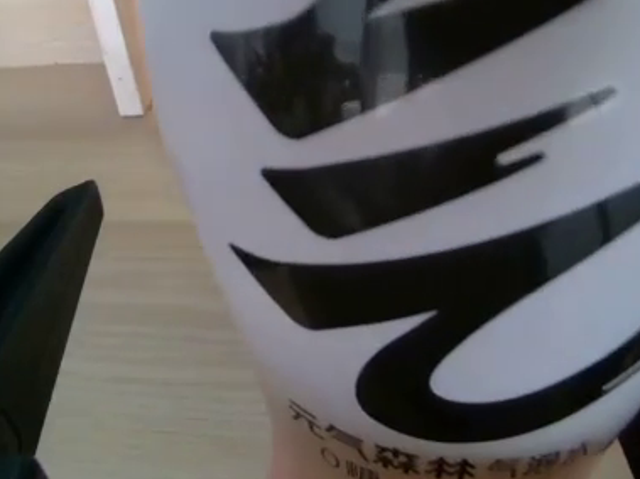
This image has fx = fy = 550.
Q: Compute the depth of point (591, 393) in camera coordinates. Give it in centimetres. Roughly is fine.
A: 6 cm.
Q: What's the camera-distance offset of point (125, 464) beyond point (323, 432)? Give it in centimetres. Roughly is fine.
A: 10 cm.
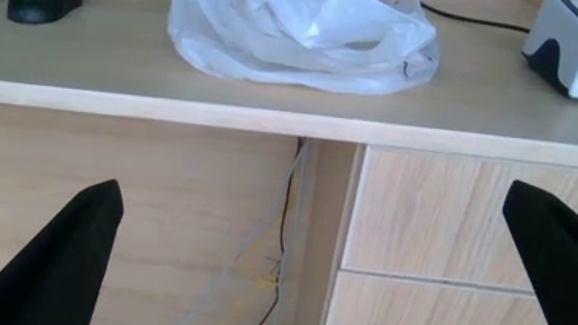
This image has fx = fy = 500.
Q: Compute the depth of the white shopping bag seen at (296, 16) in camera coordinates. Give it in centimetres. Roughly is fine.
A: 31 cm.
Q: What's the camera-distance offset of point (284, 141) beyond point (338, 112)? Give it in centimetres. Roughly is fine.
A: 51 cm.
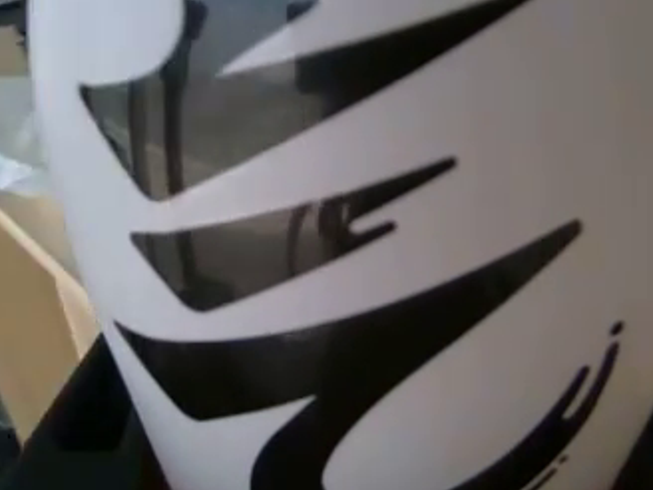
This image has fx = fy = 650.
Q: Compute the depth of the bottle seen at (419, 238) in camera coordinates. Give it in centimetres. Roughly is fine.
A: 5 cm.
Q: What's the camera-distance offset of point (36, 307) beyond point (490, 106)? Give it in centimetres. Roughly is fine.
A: 129 cm.
